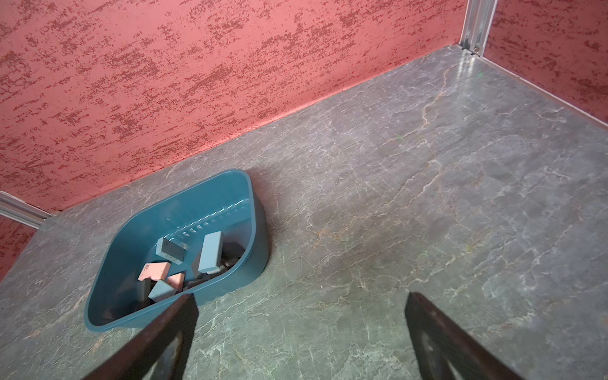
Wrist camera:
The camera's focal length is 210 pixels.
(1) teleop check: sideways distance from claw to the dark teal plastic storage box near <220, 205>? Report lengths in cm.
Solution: 14.2 left
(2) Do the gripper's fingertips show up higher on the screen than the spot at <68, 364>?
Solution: yes
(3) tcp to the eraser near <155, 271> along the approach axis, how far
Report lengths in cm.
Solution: 18.2
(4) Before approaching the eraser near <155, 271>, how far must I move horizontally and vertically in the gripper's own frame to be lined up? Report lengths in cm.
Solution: 23.3 left, then 17.5 down
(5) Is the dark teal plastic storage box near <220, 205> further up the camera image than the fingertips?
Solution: yes
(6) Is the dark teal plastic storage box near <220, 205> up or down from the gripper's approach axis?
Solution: down
